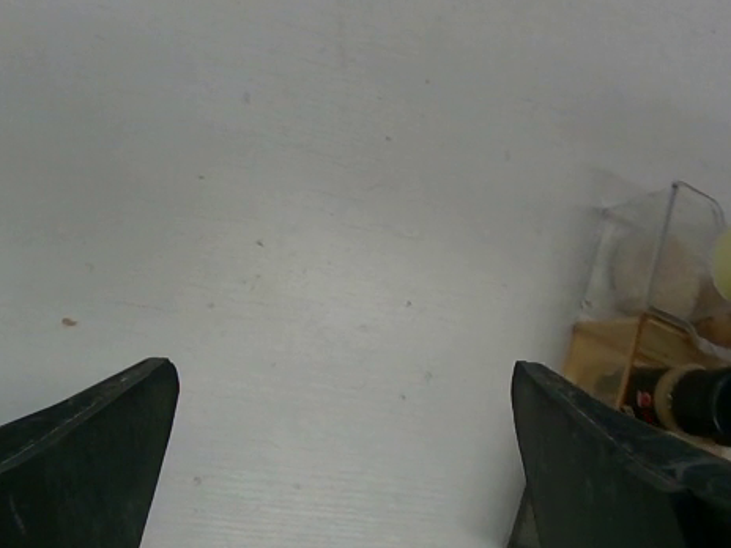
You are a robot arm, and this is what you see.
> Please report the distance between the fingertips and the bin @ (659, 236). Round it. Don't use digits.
twenty-eight centimetres
